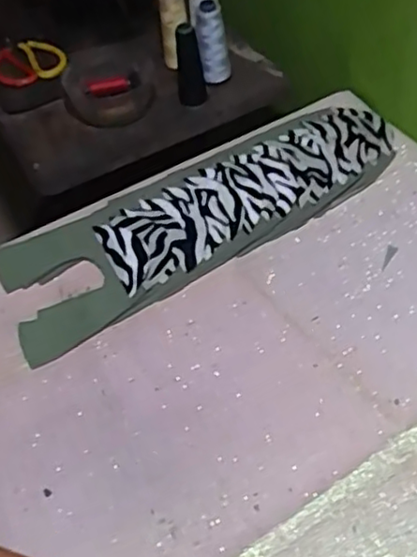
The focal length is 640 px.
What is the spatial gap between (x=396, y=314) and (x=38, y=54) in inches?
26.12

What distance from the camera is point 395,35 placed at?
759mm

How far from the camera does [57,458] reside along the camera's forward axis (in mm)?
574

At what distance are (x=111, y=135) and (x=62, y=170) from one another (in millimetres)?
86

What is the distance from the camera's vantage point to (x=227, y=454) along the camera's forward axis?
55.7 centimetres

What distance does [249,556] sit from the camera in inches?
19.82

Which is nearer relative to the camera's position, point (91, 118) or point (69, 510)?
point (69, 510)

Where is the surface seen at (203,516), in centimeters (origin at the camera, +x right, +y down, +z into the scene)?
(-0.3, 18.9, 52.3)

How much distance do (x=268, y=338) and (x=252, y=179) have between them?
0.21 meters

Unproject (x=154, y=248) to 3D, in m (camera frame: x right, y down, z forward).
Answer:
(-0.058, -0.032, 0.698)

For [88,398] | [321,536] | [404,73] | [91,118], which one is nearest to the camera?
[321,536]

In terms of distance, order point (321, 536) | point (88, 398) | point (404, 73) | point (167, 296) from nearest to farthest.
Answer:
point (321, 536), point (88, 398), point (167, 296), point (404, 73)

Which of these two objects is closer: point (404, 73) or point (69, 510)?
point (69, 510)

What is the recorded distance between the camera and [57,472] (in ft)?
1.85

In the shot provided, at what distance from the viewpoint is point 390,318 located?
2.050ft

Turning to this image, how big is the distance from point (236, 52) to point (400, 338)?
1.726 ft

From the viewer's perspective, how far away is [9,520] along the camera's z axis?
0.54m

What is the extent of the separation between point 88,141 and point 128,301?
0.30 metres

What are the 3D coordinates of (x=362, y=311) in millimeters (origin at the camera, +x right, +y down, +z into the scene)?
(152, 33, 634)

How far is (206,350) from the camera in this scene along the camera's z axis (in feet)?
2.04

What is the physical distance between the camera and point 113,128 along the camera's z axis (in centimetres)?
87.5

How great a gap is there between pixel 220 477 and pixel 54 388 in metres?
0.18
